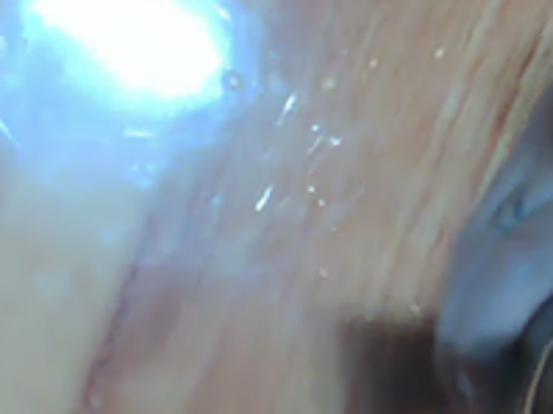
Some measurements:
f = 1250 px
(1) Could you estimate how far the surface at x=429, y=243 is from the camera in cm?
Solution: 32.7 cm
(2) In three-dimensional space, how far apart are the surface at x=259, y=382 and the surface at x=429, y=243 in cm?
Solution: 5.7 cm
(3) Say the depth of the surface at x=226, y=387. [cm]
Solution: 33.2 cm
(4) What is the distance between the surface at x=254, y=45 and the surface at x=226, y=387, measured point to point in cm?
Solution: 8.9 cm
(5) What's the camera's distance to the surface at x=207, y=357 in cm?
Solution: 33.2 cm
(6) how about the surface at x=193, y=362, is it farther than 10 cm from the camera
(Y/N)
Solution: Y
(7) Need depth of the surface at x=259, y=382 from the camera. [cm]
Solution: 33.2 cm
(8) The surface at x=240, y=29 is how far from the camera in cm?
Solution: 32.3 cm
